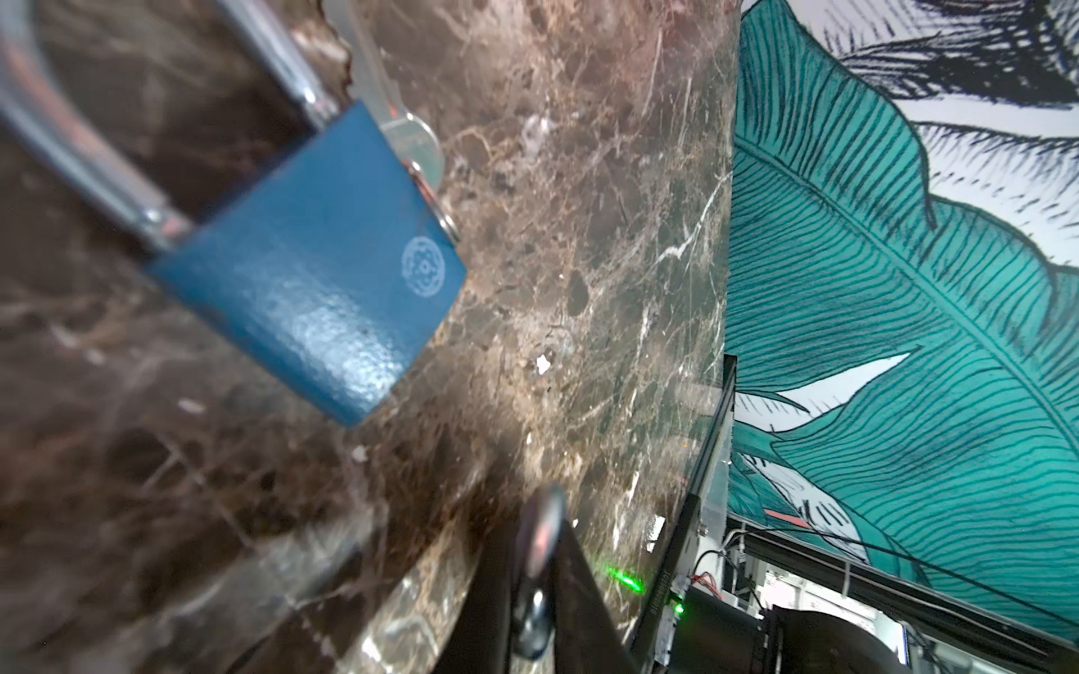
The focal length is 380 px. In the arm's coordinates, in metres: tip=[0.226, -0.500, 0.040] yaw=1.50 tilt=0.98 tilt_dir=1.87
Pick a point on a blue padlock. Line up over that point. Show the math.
Blue padlock: at (320, 270)
Spot straight below the gripper: (463, 511)
Offset right in the picture ≈ -0.041 m
Offset up in the picture ≈ 0.063 m
Picture right, in the arm's axes = (cos(yaw), sin(yaw)) = (cos(1.50), sin(1.50)) = (0.071, 0.997)
Picture up, in the arm's axes = (-sin(yaw), cos(yaw)) = (-0.997, 0.071)
Move = offset right × picture right + offset up × picture up = -0.041 × (0.071, 0.997) + 0.063 × (-0.997, 0.071) = (-0.066, -0.036) m
New position = tip + move = (0.226, -0.500) + (-0.066, -0.036) = (0.160, -0.536) m
Length of the move = √((-0.066)² + (-0.036)²) = 0.075 m
Lined up before moving (within 0.02 m)? 0.075 ≥ 0.02, so no
